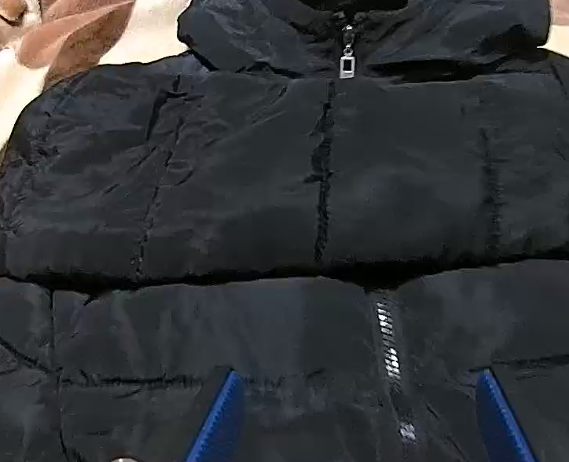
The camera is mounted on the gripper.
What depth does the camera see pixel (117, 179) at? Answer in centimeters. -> 26.7 cm
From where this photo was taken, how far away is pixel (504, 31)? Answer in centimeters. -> 32.0 cm
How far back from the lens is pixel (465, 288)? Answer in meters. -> 0.230 m
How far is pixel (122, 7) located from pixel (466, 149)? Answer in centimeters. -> 40.5 cm
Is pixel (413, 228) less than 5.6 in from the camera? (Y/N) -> N
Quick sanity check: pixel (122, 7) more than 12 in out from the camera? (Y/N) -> Y
